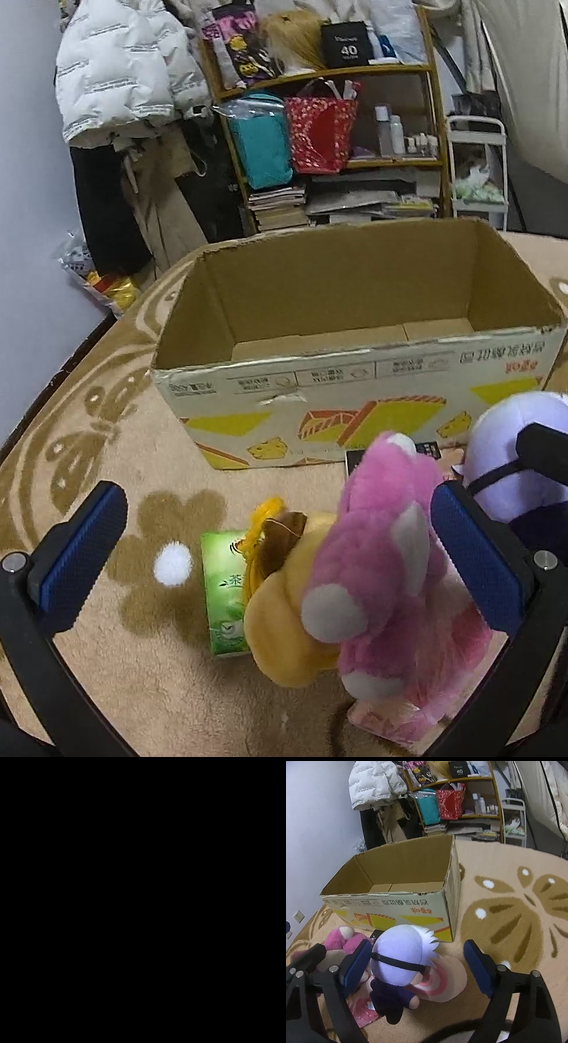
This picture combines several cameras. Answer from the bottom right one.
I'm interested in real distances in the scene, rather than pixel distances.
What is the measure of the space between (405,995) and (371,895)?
11.4 cm

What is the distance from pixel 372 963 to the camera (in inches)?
4.29

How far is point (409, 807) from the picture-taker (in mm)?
1059

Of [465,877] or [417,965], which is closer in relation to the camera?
[417,965]

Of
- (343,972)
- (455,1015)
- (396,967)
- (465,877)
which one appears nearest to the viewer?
(343,972)

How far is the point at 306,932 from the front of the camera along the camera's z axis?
327 millimetres

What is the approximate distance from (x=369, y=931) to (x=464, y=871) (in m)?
0.263

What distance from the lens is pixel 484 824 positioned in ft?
3.021

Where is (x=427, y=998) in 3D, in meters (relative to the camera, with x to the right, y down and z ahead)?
(0.003, 0.101, 0.114)

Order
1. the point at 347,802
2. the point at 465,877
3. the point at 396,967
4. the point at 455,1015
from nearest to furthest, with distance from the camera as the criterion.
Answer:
the point at 396,967 → the point at 455,1015 → the point at 465,877 → the point at 347,802

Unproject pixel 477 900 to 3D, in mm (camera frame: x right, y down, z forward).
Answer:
(97, -4, 245)

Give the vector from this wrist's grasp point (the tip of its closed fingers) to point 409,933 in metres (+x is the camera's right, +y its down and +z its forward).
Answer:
(-0.008, -0.010, -0.006)

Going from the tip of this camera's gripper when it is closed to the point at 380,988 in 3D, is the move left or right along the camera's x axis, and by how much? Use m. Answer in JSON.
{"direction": "left", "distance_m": 0.034}

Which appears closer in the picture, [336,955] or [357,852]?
[336,955]

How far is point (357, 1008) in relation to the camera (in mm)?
111

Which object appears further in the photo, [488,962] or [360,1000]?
[360,1000]

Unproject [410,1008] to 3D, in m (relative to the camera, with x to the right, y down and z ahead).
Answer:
(-0.013, 0.095, 0.091)

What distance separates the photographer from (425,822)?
3.315ft

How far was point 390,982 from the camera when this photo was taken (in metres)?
0.101

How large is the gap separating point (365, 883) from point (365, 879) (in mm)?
11

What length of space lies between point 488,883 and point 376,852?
257mm

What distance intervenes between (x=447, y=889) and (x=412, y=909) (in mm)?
47

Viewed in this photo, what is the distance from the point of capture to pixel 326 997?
0.130 feet

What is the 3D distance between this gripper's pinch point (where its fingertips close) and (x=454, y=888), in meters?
0.093

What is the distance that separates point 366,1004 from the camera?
0.118m

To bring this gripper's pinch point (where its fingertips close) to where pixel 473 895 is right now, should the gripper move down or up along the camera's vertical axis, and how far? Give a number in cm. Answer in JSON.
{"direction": "up", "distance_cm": 5.2}

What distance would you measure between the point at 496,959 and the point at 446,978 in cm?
9.2
